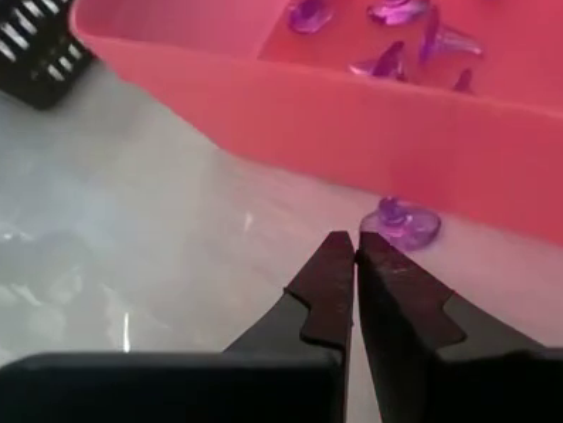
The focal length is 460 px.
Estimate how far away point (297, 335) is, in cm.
6.2
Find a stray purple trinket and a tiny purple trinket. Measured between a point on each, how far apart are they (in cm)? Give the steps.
Stray purple trinket: at (402, 7), depth ≈ 17.7 cm
Tiny purple trinket: at (409, 224), depth ≈ 14.0 cm
Offset in the image plane ≈ 8.0 cm
Depth offset = 17.7 - 14.0 = 3.7 cm
Distance = sqrt(offset in the image plane^2 + depth offset^2) = sqrt(8.0^2 + 3.7^2) = 8.8 cm
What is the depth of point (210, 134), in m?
0.16
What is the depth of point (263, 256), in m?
0.15
